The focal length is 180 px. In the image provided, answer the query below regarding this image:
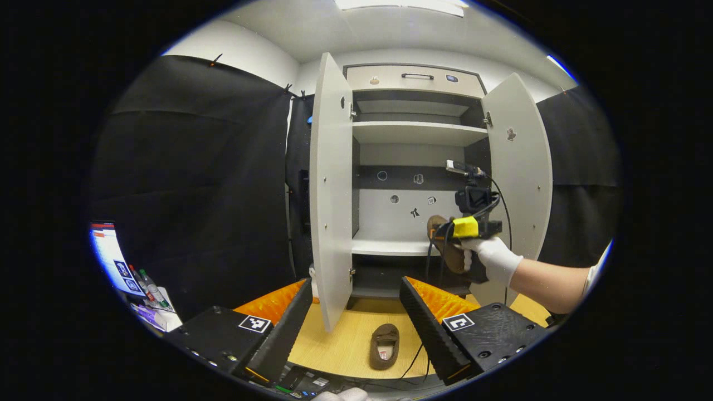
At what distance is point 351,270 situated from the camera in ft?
1.796

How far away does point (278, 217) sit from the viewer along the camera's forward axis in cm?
110.0

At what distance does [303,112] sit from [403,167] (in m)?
0.870

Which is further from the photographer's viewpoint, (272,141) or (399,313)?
(272,141)

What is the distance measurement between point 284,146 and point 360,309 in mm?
1153

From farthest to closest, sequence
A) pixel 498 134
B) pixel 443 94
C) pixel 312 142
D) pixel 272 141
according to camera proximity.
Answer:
pixel 272 141
pixel 443 94
pixel 498 134
pixel 312 142

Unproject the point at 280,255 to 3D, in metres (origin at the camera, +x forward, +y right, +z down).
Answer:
(1.111, -0.521, 0.411)

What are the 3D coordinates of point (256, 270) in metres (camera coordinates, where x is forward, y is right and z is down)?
(0.898, -0.606, 0.467)

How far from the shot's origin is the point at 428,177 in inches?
30.83

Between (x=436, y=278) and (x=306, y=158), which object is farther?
(x=306, y=158)

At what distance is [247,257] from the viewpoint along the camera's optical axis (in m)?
0.839

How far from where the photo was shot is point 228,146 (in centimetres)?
68.6

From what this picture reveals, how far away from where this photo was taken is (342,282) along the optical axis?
45.8 cm

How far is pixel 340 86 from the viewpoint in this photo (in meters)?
0.378

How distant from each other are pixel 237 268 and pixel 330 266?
0.759 metres

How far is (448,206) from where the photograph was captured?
0.782 meters

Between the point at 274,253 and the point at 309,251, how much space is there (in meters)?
0.275
